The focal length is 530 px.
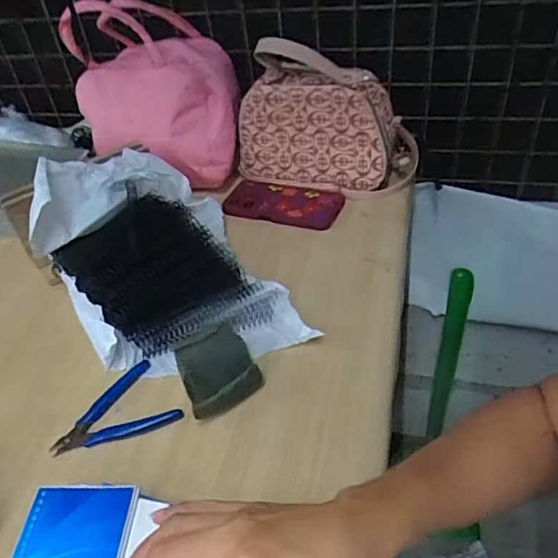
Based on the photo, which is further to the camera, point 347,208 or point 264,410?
point 347,208

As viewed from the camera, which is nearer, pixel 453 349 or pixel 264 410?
pixel 264 410

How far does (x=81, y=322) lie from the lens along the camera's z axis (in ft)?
2.057

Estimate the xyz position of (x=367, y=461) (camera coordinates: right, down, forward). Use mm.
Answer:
(78, 161, 466)

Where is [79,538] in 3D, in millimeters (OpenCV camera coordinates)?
(-149, 194, 392)

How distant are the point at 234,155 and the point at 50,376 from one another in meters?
0.418

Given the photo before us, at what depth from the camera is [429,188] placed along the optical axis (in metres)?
0.939

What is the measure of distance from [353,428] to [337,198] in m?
0.385

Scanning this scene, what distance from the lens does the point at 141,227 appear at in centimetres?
66.6

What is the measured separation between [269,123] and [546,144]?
46.4cm

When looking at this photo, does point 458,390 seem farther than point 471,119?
Yes

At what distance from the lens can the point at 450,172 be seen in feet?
3.048

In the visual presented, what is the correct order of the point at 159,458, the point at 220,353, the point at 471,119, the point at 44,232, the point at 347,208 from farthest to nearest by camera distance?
the point at 471,119 → the point at 347,208 → the point at 44,232 → the point at 220,353 → the point at 159,458

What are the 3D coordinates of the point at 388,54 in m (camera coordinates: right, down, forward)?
(0.170, -0.348, 0.830)

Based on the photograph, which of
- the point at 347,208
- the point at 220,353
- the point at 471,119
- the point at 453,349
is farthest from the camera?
the point at 453,349

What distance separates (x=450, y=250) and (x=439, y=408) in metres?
0.482

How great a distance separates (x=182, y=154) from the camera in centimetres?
77.2

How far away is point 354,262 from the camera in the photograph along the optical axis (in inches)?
26.52

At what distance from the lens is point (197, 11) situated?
31.33 inches

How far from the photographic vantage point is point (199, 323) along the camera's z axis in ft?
1.982

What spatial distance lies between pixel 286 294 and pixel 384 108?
0.303 meters

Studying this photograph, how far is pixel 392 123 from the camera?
0.746 meters

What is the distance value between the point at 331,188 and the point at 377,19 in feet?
0.848
